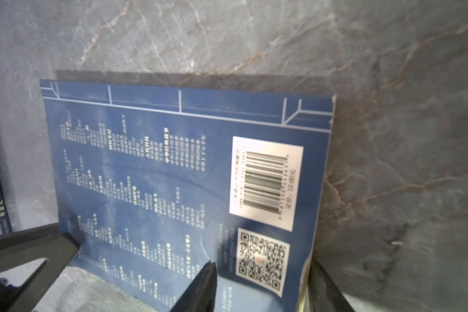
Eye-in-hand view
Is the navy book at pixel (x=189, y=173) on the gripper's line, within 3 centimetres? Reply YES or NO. NO
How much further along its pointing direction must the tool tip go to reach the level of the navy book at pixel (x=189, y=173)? 2.8 centimetres
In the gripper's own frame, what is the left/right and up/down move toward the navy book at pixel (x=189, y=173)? left: 3.7 centimetres / up: 3.7 centimetres
